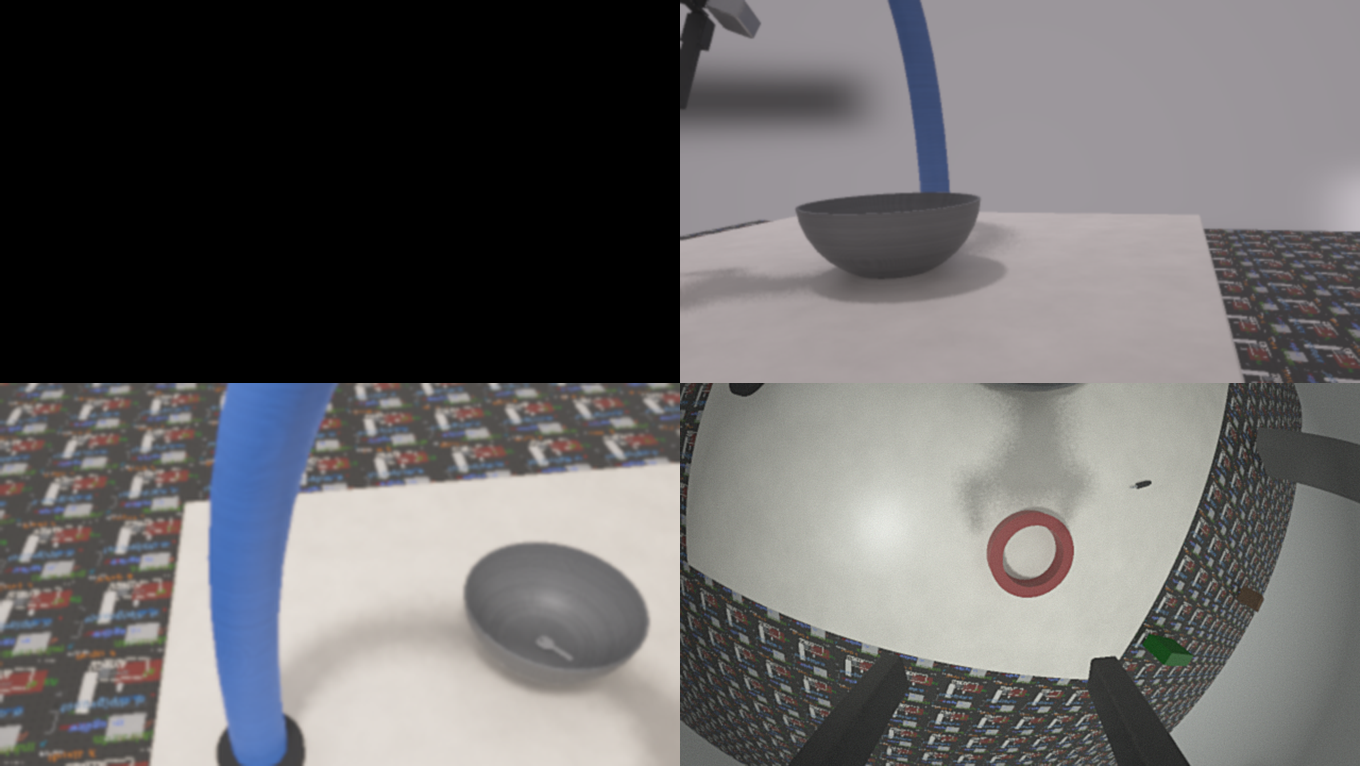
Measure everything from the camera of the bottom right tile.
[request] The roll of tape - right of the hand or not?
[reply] yes
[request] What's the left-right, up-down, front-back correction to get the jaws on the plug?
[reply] right: 0.191 m, then up: 0.129 m, then forward: 0.234 m
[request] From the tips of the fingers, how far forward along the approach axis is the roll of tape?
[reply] 0.216 m
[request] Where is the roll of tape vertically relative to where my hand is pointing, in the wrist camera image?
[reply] up: 0.012 m
